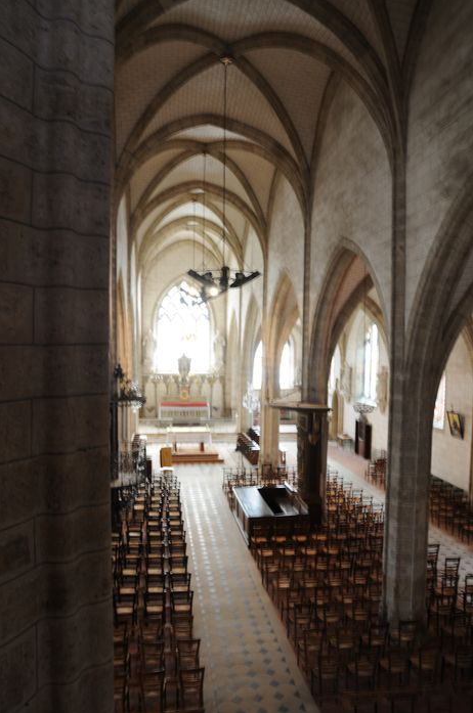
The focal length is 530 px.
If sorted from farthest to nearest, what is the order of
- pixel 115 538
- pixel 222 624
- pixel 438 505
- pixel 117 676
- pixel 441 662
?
pixel 438 505, pixel 115 538, pixel 222 624, pixel 441 662, pixel 117 676

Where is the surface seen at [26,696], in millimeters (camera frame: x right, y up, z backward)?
(-1255, -2027, -3135)

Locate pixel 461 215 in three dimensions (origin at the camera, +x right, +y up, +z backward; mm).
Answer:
(3967, 2494, -9271)

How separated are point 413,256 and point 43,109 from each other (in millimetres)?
8979

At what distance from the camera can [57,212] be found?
3282mm

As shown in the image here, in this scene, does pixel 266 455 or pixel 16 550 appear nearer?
pixel 16 550

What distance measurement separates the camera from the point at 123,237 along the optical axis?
68.3 ft

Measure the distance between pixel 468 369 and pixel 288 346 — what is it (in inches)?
853

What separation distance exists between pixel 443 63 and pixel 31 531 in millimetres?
10328

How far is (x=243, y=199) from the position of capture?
2490cm

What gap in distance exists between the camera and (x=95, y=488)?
137 inches

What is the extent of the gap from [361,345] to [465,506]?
13761mm

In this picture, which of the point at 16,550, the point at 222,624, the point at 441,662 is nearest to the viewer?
the point at 16,550

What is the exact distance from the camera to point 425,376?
1089cm

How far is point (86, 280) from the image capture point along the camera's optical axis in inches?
135

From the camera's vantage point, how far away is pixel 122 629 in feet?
32.6

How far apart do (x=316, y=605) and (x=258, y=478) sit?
12773mm

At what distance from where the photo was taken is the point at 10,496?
122 inches

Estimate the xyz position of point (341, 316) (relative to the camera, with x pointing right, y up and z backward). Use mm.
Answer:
(3821, 1453, -19124)

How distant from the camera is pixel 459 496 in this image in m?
20.1

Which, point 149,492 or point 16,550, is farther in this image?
point 149,492

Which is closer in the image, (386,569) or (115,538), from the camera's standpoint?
(386,569)

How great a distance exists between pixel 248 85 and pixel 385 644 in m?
15.4
